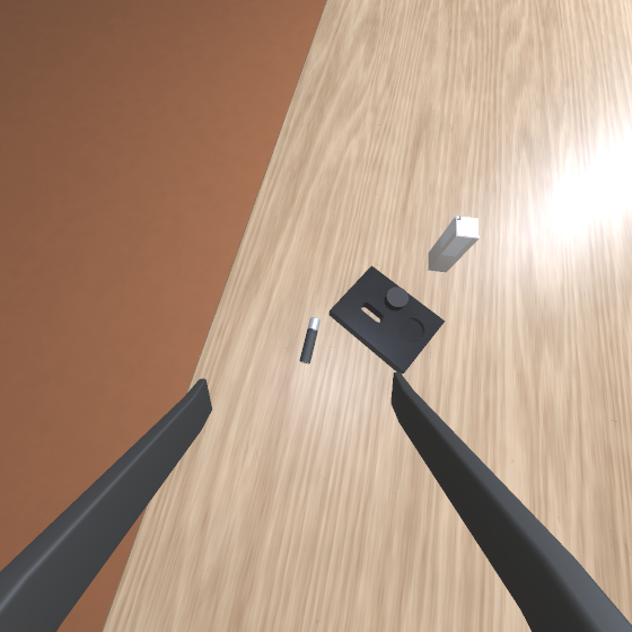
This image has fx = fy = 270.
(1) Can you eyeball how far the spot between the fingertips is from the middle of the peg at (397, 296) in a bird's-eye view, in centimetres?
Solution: 12.3
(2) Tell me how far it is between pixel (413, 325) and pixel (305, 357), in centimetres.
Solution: 10.8
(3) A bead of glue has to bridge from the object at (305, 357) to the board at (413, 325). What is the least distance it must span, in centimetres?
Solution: 1.1
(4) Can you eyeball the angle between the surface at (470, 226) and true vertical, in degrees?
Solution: 90
